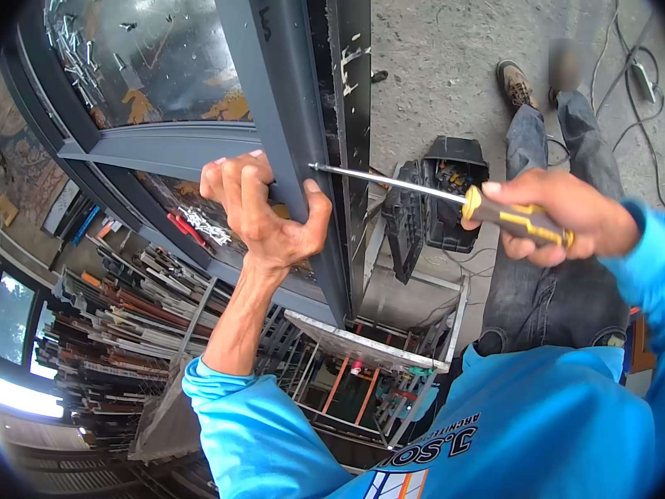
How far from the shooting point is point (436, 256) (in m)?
1.659

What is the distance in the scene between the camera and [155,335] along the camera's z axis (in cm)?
153.6

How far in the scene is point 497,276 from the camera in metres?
0.393

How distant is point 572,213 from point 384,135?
1.023 meters

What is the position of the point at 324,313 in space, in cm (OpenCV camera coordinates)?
(-2.4, 18.2, 70.9)

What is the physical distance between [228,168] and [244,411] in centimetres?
25.4

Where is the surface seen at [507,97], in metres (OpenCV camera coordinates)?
(0.604, -0.528, 0.609)

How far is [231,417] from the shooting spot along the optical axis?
23.0cm

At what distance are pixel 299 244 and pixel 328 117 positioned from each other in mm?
102

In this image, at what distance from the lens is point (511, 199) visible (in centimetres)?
15.0

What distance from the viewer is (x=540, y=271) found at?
334mm

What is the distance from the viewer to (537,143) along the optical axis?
1.559 feet

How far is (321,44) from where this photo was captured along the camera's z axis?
0.380ft

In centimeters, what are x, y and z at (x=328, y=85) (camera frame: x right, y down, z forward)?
(-0.4, -10.7, 14.3)

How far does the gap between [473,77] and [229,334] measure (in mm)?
968

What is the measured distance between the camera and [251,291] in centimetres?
25.2

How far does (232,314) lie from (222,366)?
0.077m

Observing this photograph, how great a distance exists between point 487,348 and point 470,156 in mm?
700
